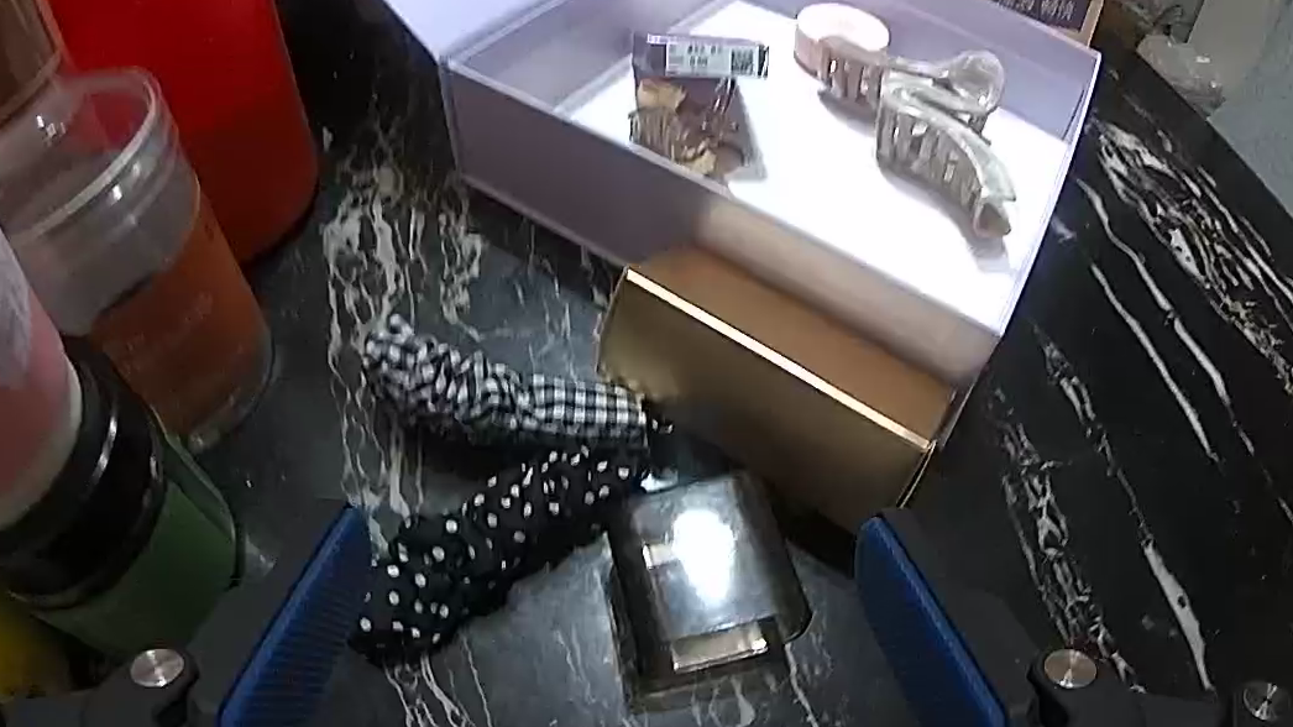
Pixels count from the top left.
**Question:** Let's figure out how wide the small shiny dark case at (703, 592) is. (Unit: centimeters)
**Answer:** 4.4 cm.

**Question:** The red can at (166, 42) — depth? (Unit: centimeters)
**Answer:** 20.9 cm.

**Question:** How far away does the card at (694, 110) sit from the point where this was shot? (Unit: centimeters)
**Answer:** 30.8 cm.

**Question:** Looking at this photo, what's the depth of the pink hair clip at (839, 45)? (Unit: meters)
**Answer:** 0.338 m.

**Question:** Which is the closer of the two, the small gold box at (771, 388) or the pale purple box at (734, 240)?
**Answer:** The small gold box.

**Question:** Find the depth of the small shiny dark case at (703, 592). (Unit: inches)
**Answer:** 6.8 in.

